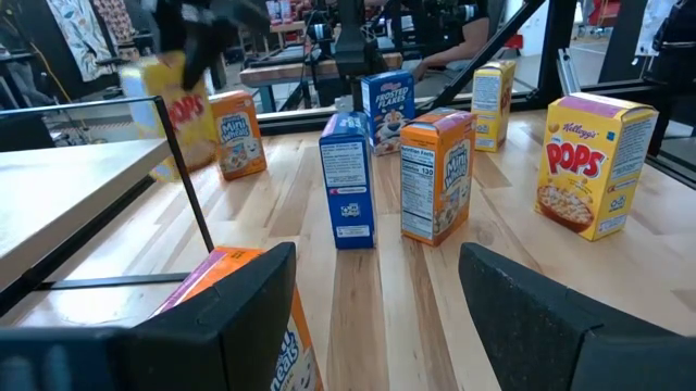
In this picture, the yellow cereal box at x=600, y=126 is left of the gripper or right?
Right.
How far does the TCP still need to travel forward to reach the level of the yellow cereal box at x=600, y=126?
206 mm.
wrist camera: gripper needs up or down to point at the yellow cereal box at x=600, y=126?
Up.
